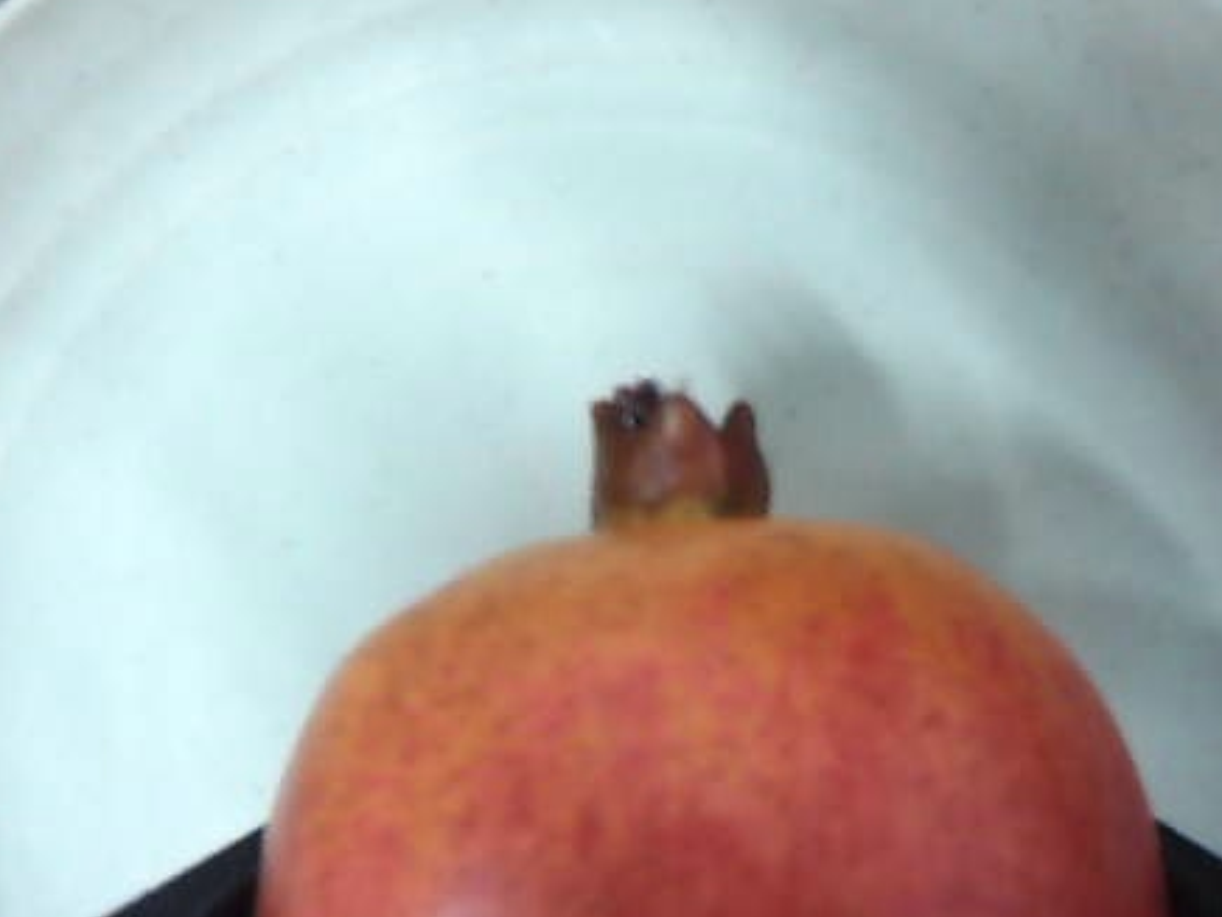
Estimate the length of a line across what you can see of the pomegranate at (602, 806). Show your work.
Real span ≈ 6.6 cm
Edges: (276, 806), (1147, 806)
Span in pixels = 1147 - 276 = 871 px
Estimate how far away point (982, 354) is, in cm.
14.7
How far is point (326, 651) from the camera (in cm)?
15.5
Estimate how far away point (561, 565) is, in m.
0.097
